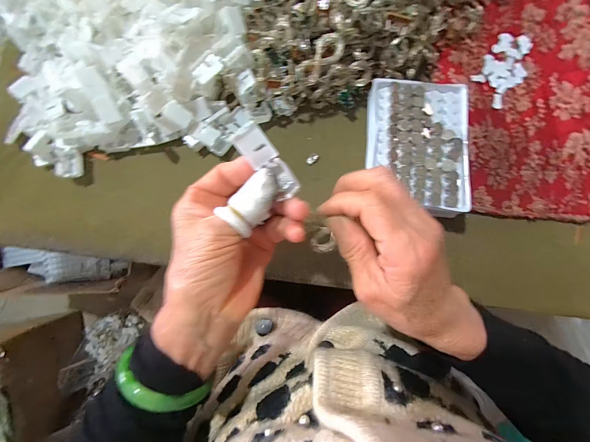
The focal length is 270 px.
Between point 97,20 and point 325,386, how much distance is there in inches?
14.75

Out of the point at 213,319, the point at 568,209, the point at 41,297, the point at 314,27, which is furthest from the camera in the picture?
the point at 41,297

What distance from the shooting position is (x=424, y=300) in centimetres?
16.9

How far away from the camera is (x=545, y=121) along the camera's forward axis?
0.29 metres

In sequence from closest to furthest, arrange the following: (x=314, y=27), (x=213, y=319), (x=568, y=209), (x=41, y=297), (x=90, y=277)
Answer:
(x=213, y=319)
(x=314, y=27)
(x=568, y=209)
(x=90, y=277)
(x=41, y=297)

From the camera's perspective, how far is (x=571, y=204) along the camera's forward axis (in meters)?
0.29

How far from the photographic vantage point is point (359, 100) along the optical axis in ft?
0.99

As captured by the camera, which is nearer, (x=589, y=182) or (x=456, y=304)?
(x=456, y=304)

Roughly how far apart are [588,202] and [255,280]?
359mm

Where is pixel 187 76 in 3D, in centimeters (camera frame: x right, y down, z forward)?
(-10.1, -13.6, 25.4)

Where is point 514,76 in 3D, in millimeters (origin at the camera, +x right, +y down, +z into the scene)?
(243, -160, 300)

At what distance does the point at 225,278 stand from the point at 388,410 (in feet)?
0.49

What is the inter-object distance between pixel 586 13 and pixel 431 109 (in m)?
0.19

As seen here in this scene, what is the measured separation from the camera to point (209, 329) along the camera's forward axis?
0.580 feet

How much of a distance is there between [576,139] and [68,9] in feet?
1.72

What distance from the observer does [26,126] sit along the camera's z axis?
0.877 feet

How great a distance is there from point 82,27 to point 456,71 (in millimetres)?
378

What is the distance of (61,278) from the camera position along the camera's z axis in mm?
748

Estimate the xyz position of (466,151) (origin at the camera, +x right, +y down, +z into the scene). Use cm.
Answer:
(16.4, -6.7, 25.9)

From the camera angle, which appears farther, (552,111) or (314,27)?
(552,111)

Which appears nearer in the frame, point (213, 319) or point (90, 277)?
point (213, 319)

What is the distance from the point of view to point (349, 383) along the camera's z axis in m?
0.20

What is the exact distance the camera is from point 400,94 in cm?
26.6
